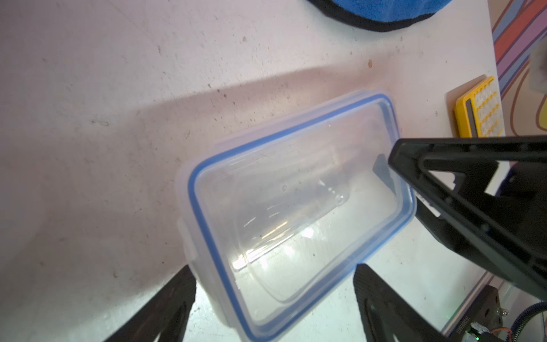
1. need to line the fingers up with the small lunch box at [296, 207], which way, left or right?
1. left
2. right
2
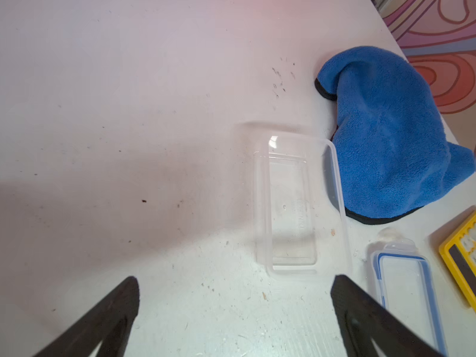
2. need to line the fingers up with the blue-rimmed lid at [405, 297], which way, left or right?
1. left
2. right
2
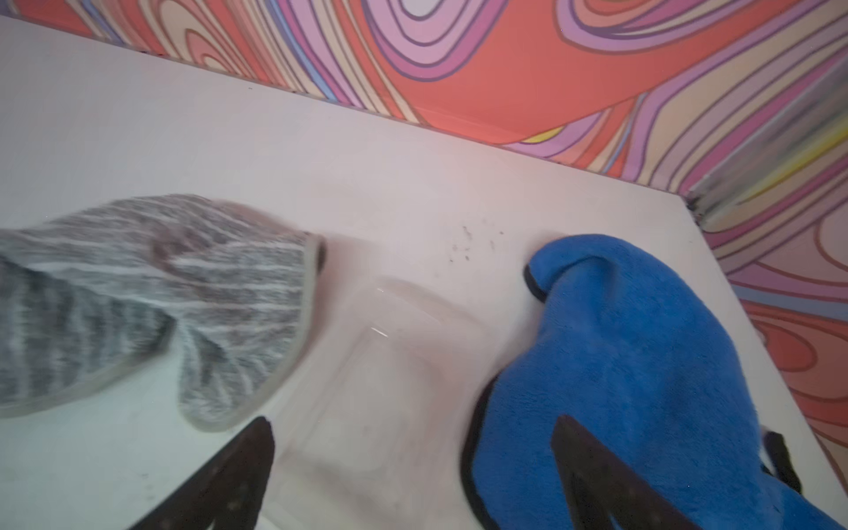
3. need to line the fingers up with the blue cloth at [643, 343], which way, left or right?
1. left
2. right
2
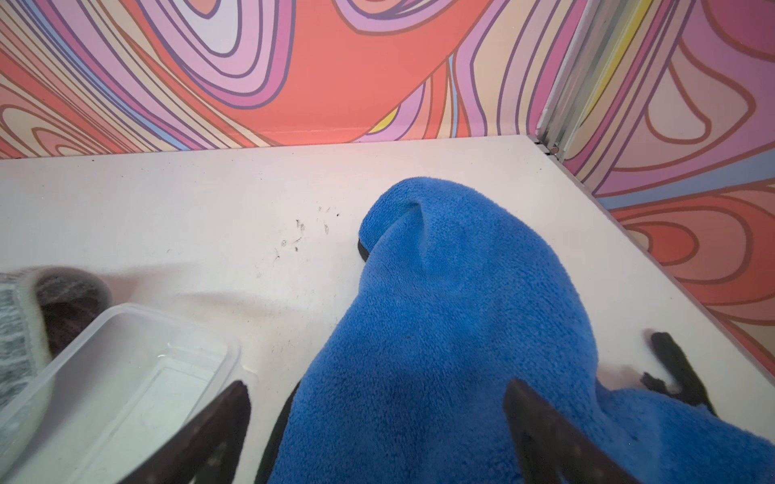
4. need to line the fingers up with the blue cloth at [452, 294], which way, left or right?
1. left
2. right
2
